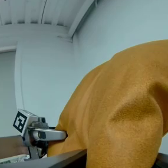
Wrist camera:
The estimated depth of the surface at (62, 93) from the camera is 5 ft.
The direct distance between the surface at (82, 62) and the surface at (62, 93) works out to 2 ft.
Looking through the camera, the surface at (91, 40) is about 5 ft away.
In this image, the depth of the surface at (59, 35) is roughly 6 ft.
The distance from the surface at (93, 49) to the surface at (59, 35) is 3 ft.
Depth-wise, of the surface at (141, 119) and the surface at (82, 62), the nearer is the surface at (141, 119).
